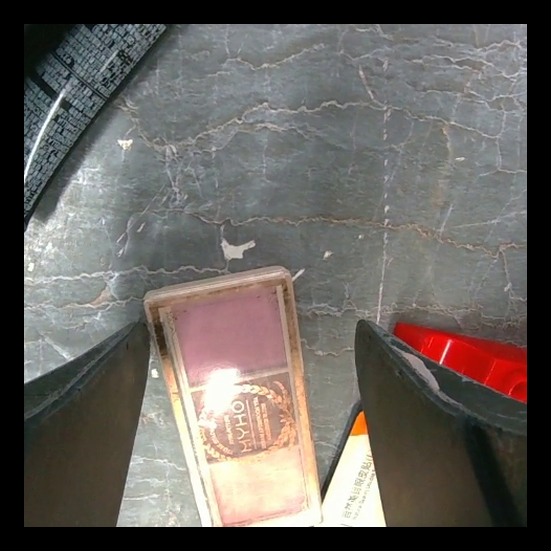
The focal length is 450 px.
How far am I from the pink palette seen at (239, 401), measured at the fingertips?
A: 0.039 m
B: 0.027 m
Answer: B
